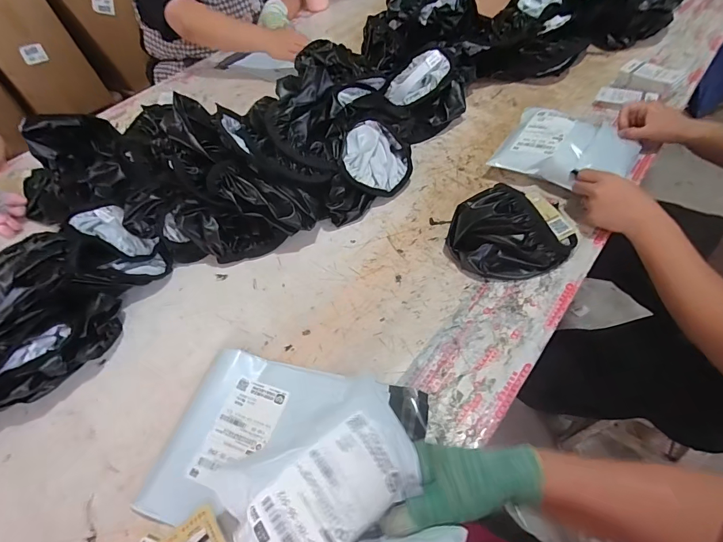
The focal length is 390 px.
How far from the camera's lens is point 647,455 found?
1.060 m

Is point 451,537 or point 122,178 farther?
point 122,178

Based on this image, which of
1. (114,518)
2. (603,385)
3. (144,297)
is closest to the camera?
(114,518)

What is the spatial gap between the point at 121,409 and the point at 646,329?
962 millimetres

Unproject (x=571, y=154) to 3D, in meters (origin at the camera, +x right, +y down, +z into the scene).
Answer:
(0.363, -0.201, 0.664)

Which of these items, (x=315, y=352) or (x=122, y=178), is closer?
(x=315, y=352)

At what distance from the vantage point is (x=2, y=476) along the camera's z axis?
1.532 ft

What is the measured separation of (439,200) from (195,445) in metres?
0.539

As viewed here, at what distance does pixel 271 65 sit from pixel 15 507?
3.587 ft

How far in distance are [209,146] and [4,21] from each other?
1492 millimetres

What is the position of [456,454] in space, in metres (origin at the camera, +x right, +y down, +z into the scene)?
(0.086, 0.167, 0.349)

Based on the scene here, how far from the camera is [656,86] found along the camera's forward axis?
82.3 centimetres

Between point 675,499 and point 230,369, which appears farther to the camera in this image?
point 230,369

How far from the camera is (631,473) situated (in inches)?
13.30

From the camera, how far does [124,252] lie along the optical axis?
2.079 feet

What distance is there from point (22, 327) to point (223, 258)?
26.9 centimetres

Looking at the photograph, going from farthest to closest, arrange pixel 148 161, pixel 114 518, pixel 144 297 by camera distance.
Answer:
pixel 148 161 → pixel 144 297 → pixel 114 518

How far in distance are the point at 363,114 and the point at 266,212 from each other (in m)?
0.277

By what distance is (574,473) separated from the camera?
0.357m

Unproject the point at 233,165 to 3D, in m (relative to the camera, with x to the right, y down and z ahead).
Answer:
(-0.205, -0.169, 0.618)

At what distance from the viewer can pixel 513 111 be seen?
33.93 inches

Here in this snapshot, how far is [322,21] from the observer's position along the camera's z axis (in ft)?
4.151

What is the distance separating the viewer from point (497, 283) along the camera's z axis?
57.7 centimetres
